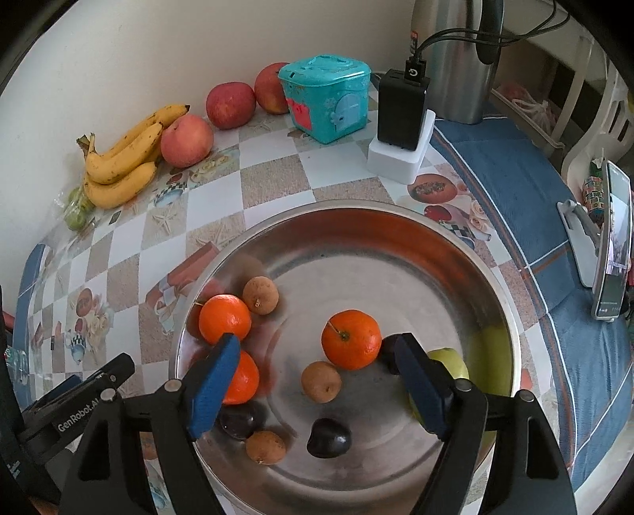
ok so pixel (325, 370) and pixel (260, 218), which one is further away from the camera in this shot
Pixel (260, 218).

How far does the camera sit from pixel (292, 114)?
~24.1 centimetres.

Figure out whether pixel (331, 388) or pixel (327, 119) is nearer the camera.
Pixel (331, 388).

